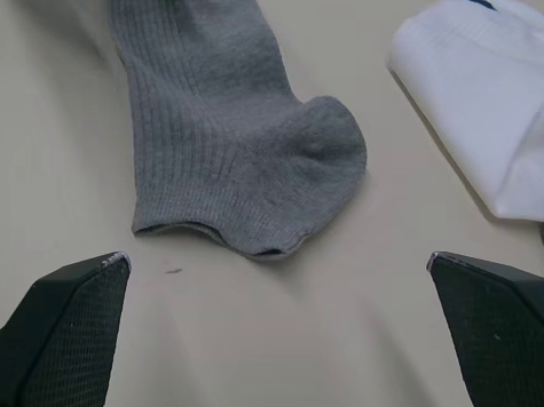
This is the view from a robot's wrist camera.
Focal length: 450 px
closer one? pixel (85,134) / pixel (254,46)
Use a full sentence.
From the camera's viewpoint, the closer of pixel (85,134) and pixel (254,46) is pixel (85,134).
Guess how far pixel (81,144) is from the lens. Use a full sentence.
The range from the camera to pixel (81,144) is 17.8 cm.
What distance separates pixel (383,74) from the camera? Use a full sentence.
The distance from the camera to pixel (383,74) is 23.2 cm.
